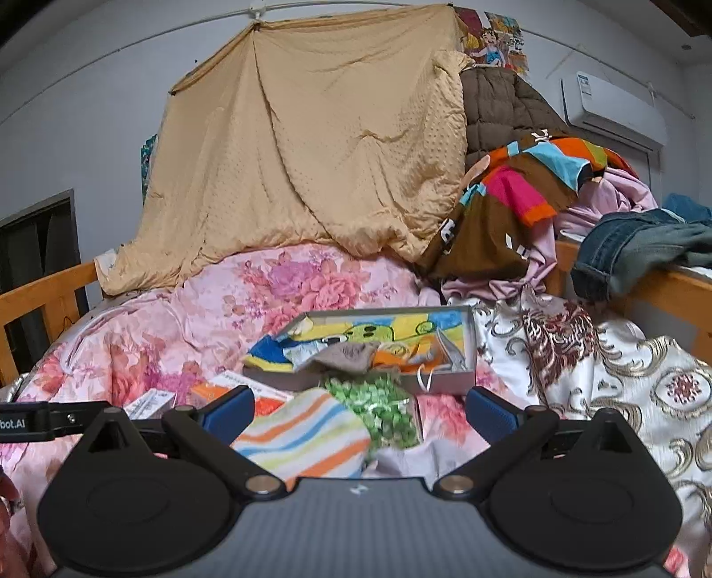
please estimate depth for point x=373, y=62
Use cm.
Seen from the camera, point x=373, y=62 lies at a depth of 103.5 cm.
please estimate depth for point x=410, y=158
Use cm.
Seen from the camera, point x=410, y=158 lies at a depth of 91.9 cm.
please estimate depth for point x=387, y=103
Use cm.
Seen from the camera, point x=387, y=103 lies at a depth of 101.4 cm.
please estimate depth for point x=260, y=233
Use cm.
Seen from the camera, point x=260, y=233 lies at a depth of 85.6 cm.
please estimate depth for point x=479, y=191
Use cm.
Seen from the camera, point x=479, y=191 lies at a depth of 66.0 cm.
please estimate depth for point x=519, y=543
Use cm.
Seen from the camera, point x=519, y=543 lies at a depth of 3.7 cm.
